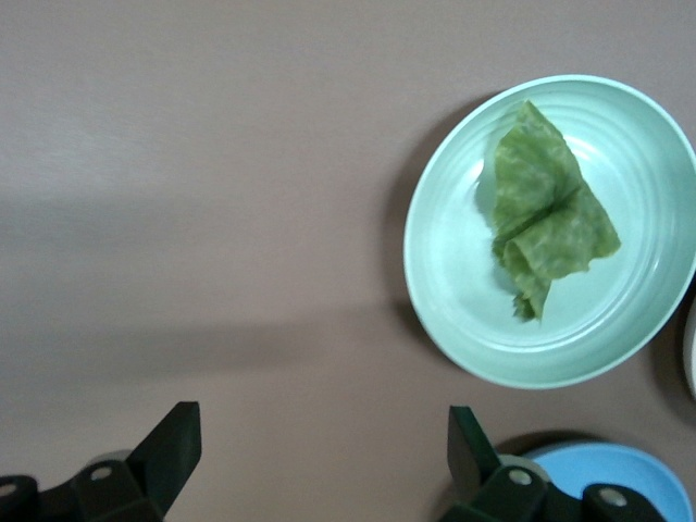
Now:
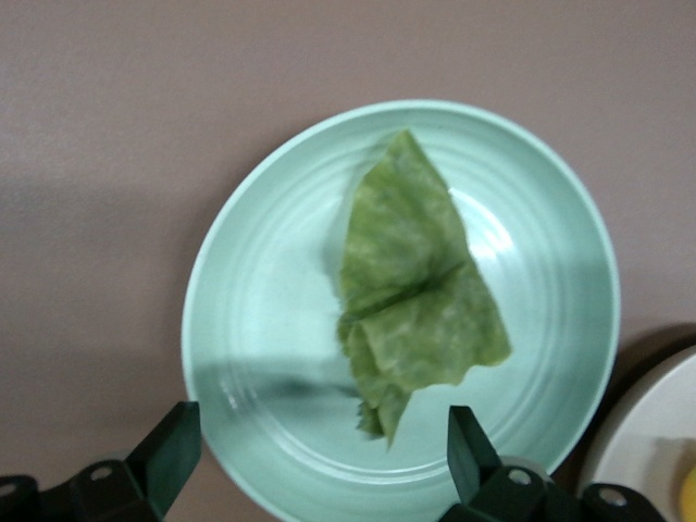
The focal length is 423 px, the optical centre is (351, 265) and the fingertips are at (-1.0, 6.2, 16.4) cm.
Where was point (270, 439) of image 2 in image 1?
[459, 329]
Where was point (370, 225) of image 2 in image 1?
[509, 173]
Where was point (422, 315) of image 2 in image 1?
[555, 228]
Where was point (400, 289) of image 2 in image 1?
[533, 214]
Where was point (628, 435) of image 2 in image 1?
out of view
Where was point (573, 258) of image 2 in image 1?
[662, 167]
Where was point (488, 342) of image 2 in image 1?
[603, 240]
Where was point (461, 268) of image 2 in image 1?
[579, 190]
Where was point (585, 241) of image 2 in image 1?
[671, 153]
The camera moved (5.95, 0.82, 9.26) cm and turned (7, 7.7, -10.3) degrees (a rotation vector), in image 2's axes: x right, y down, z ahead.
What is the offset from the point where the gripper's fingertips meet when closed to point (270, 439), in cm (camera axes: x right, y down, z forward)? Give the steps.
In image 1: (459, 329)
Lens distortion: small
Without the rotation = (459, 329) rotated by (-7, -7.7, 10.3) degrees = (385, 394)
Parallax in x = 385 − 270 = 115 px
Pixels from centre = 385 − 351 = 34 px
Depth = (focal length × move right − pixels from centre × move ahead) / parallax = (423 × 5.95 − 34 × 9.26) / 115 = (2516.85 − 314.84) / 115 = 2202.01 / 115 = 19.1 cm
Right of the camera = (x − centre x) × depth / focal length = (270 − 351) × 19.1 / 423 = -3.7 cm
Down from the camera = (y − centre y) × depth / focal length = (439 − 265) × 19.1 / 423 = 7.9 cm
Offset = (right, down, depth) − fingertips = (-3.7, 7.9, 19.1) − (-1.0, 6.2, 16.4) = (-2.7, 1.7, 2.7) cm
Between the fingers? no
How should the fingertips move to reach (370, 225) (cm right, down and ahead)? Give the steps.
In image 1: (509, 173)
Lens distortion: small
Without the rotation = (509, 173) rotated by (-7, -7.7, 10.3) degrees = (454, 251)
Parallax in x = 454 − 370 = 84 px
Pixels from centre = 454 − 351 = 103 px
Depth = (focal length × move right − pixels from centre × move ahead) / parallax = (423 × 5.95 − 103 × 9.26) / 84 = (2516.85 − 953.78) / 84 = 1563.07 / 84 = 18.6 cm
Right of the camera = (x − centre x) × depth / focal length = (370 − 351) × 18.6 / 423 = 0.8 cm
Down from the camera = (y − centre y) × depth / focal length = (225 − 265) × 18.6 / 423 = -1.8 cm
Offset = (right, down, depth) − fingertips = (0.8, -1.8, 18.6) − (-1.0, 6.2, 16.4) = (1.8, -8.0, 2.2) cm
Between the fingers? no
